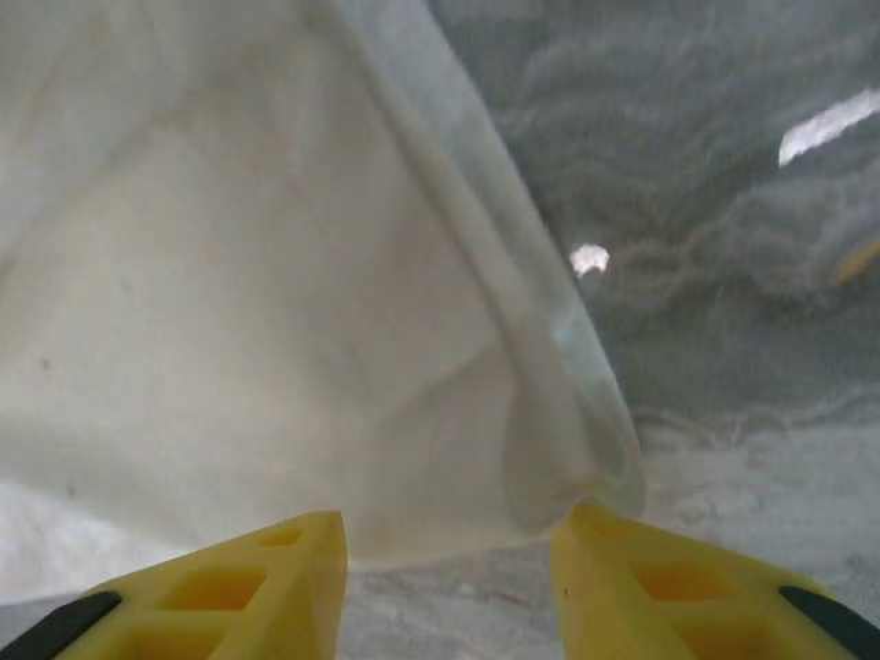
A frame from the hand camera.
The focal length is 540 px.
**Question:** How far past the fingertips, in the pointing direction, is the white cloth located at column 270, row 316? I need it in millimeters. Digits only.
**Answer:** 24

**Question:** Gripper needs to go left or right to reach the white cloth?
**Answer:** left

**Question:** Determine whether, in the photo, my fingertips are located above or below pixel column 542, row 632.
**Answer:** above

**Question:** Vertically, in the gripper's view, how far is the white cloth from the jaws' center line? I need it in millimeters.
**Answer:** up: 31

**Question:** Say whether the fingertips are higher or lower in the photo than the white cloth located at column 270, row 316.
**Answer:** lower

